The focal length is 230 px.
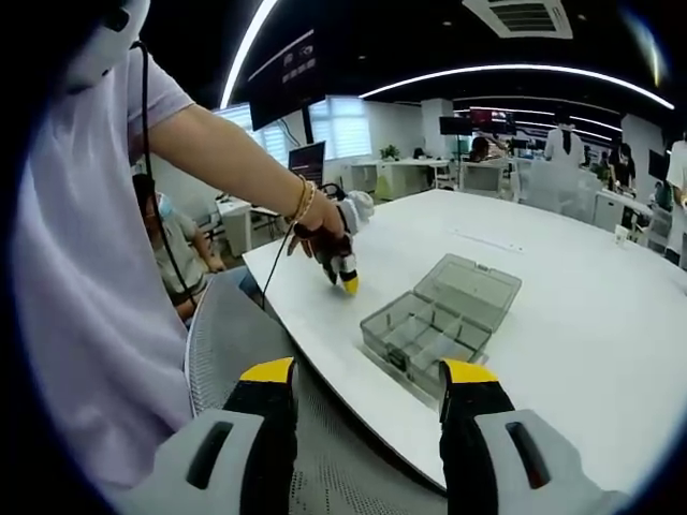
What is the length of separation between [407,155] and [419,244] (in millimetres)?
5805

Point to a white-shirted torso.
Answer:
(75,268)

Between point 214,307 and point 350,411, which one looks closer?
point 214,307

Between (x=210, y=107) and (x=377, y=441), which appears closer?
(x=377, y=441)

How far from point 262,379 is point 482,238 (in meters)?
0.714

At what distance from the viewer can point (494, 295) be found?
324 millimetres

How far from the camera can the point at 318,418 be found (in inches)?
9.66

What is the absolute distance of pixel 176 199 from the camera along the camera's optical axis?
9.911ft

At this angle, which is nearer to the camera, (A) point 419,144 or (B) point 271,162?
(B) point 271,162

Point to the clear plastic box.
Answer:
(435, 322)

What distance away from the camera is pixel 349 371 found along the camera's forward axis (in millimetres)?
301

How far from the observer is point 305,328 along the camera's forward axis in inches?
15.53

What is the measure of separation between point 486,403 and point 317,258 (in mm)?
399

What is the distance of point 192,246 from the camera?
99.7cm

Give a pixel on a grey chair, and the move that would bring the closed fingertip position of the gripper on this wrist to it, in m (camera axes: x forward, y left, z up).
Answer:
[231, 333], offset (0.116, 0.176, -0.035)

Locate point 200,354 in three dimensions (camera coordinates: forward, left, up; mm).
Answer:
(162, 153, -88)

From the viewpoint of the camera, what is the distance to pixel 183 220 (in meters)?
0.849

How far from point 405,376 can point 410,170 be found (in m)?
4.317

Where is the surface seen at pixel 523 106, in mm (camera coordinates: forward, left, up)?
(3504, -4038, 3873)

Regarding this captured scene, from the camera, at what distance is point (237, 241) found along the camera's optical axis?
2.580m
